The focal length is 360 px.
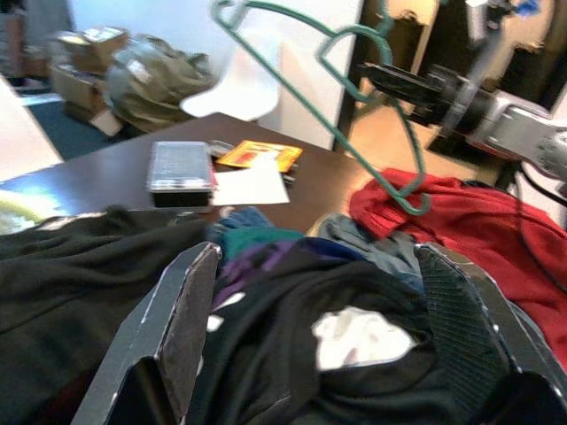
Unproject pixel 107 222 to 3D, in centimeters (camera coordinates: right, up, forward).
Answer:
(-16.9, -1.1, 34.2)

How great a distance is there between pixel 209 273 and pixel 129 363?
4.0 cm

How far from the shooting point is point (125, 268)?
277mm

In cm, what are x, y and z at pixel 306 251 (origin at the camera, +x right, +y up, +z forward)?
(1.7, -3.3, 29.3)

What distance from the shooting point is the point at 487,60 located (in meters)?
0.344

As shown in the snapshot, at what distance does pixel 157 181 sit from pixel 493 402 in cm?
54.6

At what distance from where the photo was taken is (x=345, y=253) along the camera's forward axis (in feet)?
1.029

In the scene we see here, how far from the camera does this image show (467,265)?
91 mm

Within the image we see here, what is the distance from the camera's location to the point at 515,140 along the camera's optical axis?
1.154 feet

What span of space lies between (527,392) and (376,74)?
35.8 centimetres

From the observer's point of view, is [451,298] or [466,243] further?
[466,243]

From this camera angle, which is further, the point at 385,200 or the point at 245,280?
the point at 385,200

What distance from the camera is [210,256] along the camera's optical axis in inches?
4.09

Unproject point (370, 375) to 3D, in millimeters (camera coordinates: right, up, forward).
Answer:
(56, -108, 234)

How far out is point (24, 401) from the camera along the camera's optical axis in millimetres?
200

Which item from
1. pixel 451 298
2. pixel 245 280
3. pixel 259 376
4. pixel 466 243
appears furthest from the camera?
pixel 466 243

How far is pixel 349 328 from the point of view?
10.16 inches

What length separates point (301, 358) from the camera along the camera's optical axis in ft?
0.728

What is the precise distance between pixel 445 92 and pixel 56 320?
384 mm

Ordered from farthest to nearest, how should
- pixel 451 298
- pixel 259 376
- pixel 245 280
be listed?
pixel 245 280
pixel 259 376
pixel 451 298

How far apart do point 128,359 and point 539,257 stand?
1.605 ft

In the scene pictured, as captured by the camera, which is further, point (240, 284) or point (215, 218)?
point (215, 218)
